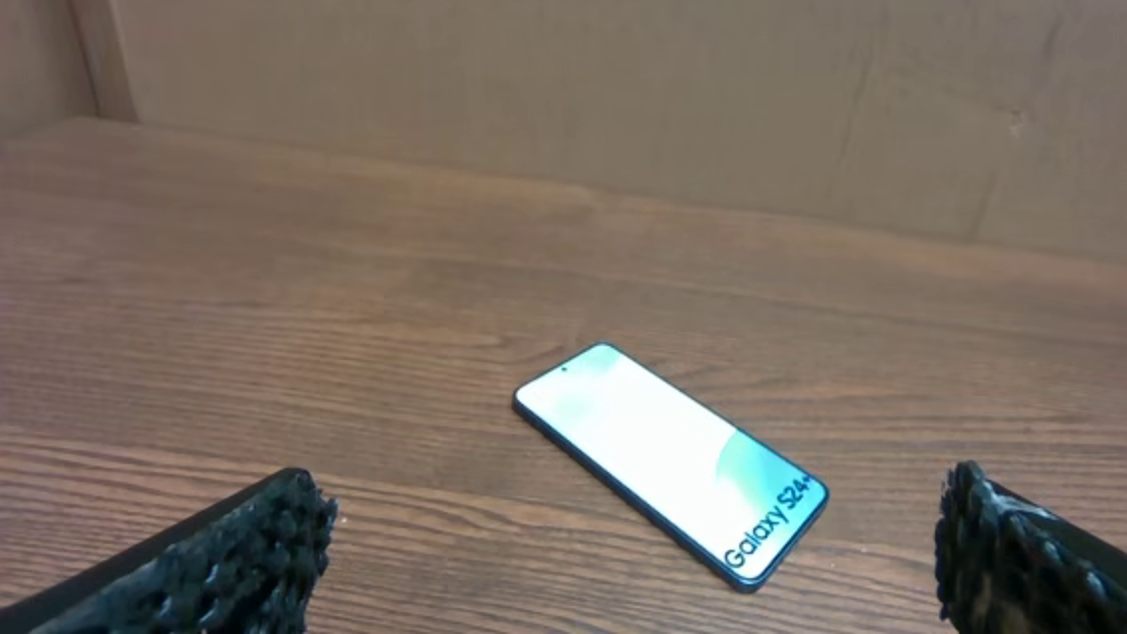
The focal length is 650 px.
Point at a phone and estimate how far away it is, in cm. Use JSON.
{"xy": [694, 473], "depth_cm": 31.5}
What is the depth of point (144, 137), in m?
0.608
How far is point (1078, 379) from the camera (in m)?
0.440
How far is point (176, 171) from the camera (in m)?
0.553
